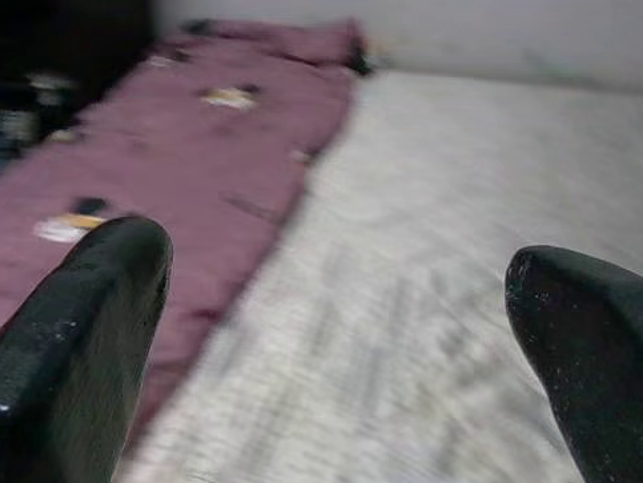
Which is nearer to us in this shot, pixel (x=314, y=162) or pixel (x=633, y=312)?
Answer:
Going with pixel (x=633, y=312).
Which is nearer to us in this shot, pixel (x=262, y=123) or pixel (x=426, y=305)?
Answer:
Going with pixel (x=426, y=305).
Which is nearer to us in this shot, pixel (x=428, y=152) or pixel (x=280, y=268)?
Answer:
Going with pixel (x=280, y=268).
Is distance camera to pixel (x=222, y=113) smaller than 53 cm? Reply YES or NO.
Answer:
NO
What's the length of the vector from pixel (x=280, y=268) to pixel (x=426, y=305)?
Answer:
roughly 18.4 cm
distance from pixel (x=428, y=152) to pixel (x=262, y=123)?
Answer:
Straight line: 29.6 cm.
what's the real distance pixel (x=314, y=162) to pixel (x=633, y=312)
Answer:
About 84.5 cm.
